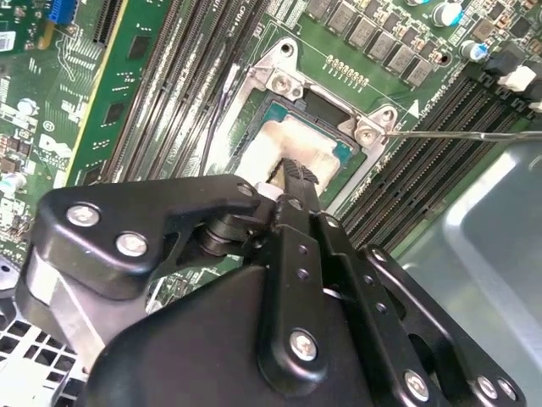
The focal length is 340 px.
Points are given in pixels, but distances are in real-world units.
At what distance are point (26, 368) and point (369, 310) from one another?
251 millimetres

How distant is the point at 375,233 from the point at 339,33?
0.11m

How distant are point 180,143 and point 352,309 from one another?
116 mm

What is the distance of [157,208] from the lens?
0.08 metres

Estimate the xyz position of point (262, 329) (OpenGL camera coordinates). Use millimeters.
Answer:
(-1, -25, -67)

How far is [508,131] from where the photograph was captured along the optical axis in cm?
16.0

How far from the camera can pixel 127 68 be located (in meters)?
0.13

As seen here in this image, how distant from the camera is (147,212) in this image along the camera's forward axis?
0.08m

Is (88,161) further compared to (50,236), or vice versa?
(88,161)

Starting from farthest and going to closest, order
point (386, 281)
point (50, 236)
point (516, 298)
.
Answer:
1. point (516, 298)
2. point (386, 281)
3. point (50, 236)

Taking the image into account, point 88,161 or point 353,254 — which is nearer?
point 353,254

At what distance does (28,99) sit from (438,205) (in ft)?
0.70

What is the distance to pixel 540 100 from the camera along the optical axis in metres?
0.14

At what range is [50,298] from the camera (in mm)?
68

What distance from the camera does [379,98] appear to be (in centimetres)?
15.4

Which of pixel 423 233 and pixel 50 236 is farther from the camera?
pixel 423 233

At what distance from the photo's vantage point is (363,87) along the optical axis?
15.2cm

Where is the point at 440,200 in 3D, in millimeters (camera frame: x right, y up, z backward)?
(93, 1, -180)

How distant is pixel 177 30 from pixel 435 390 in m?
0.15

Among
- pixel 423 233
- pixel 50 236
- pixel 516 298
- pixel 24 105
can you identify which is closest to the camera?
pixel 50 236

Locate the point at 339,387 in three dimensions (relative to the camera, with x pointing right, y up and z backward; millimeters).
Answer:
(14, -36, -65)

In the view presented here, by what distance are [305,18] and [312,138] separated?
0.05 meters

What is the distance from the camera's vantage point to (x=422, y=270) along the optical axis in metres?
0.18
